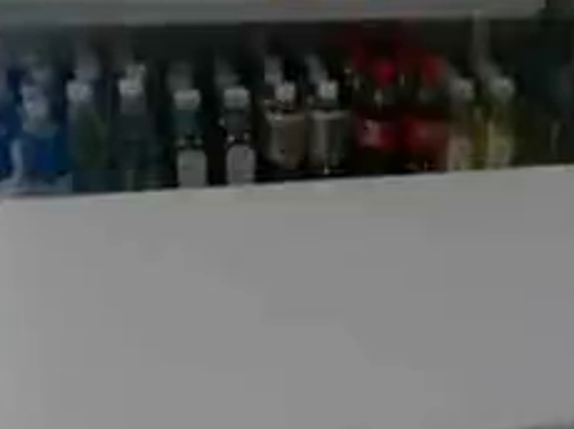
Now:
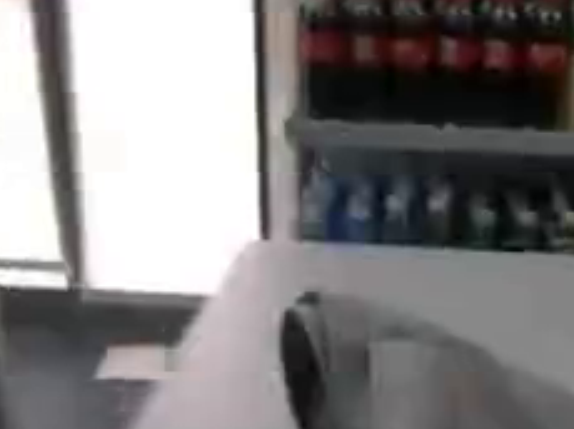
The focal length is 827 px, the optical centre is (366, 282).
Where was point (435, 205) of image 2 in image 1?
[128, 90]
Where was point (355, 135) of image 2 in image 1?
[9, 11]
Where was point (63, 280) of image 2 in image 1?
out of view
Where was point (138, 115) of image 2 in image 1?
out of view
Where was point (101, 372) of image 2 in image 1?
out of view
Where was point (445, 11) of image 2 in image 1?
out of view
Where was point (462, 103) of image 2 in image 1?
out of view
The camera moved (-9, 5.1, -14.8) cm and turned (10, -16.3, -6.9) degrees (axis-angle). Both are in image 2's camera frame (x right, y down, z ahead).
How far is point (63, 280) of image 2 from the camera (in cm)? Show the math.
In image 1: out of view, so can't triangulate
Depth ≈ 218.3 cm
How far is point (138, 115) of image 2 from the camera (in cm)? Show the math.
In image 1: out of view, so can't triangulate
Depth ≈ 200.9 cm
